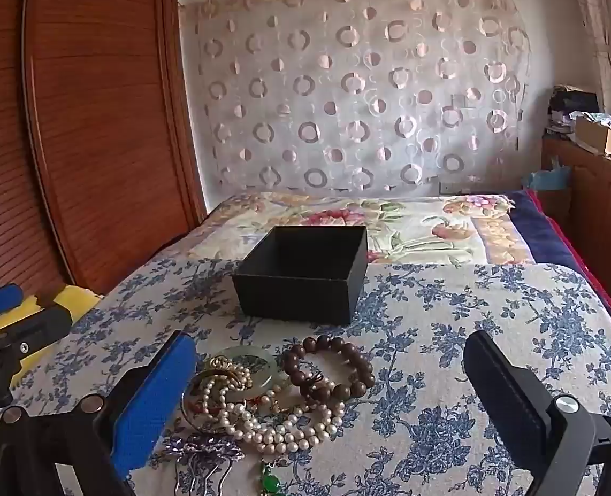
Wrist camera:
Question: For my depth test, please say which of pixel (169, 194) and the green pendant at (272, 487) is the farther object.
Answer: pixel (169, 194)

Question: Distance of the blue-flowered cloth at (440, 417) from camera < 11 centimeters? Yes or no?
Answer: No

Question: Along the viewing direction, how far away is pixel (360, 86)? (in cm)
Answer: 192.1

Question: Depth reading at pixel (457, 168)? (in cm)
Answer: 197.9

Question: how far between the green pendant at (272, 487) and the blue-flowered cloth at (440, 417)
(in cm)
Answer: 13.6

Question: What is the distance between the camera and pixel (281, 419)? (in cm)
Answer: 24.1

